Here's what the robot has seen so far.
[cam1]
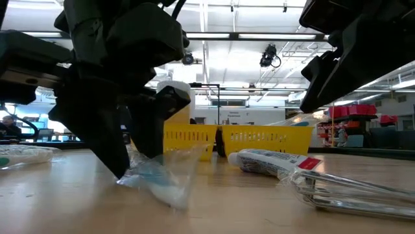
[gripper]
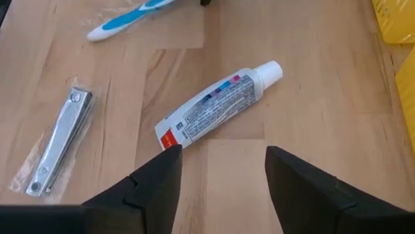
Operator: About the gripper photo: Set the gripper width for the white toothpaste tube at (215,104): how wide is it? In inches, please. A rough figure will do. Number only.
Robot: 1
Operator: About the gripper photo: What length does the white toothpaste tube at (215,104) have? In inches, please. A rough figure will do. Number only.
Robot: 4
